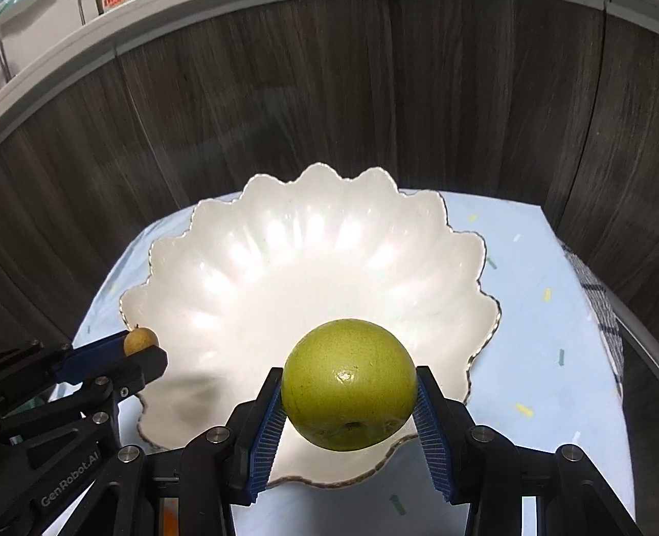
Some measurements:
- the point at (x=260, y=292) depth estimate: 29 centimeters
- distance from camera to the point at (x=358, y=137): 57 centimeters
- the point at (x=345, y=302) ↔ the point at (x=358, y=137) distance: 41 centimeters
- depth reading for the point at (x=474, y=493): 6 centimeters
